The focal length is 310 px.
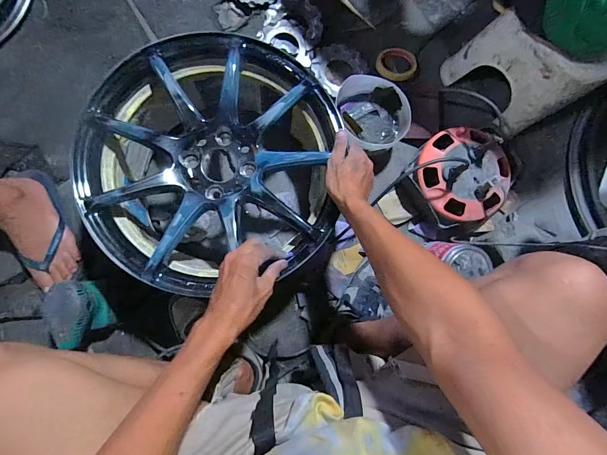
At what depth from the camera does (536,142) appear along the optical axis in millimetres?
701

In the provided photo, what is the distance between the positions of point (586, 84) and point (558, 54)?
0.096 meters

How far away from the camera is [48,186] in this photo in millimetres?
653

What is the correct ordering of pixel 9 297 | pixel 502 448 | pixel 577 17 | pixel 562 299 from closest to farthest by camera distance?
1. pixel 502 448
2. pixel 562 299
3. pixel 577 17
4. pixel 9 297

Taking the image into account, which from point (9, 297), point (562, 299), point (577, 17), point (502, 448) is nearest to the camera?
point (502, 448)

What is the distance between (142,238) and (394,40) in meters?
0.720

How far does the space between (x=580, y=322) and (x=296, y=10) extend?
30.43 inches

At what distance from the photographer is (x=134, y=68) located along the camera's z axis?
509mm

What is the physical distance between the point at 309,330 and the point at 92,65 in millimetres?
731

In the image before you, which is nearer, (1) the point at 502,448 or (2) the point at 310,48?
(1) the point at 502,448

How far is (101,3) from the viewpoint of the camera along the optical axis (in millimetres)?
694

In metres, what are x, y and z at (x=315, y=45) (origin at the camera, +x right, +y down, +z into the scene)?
(0.028, -0.416, 0.719)

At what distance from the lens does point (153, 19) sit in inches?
27.92

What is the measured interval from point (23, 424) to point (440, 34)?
970mm

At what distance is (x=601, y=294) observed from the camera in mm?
317

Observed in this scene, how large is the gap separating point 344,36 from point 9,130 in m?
0.763

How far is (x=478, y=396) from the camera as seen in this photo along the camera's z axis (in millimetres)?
243

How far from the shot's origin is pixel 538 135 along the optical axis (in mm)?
694

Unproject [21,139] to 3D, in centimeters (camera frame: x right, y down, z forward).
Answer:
(-60.1, -18.8, 67.0)

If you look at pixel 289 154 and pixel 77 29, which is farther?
pixel 77 29

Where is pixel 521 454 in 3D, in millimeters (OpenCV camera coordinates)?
(140, 146, 202)

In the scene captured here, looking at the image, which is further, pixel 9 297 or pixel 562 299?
pixel 9 297

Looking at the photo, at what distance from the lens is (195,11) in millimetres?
722
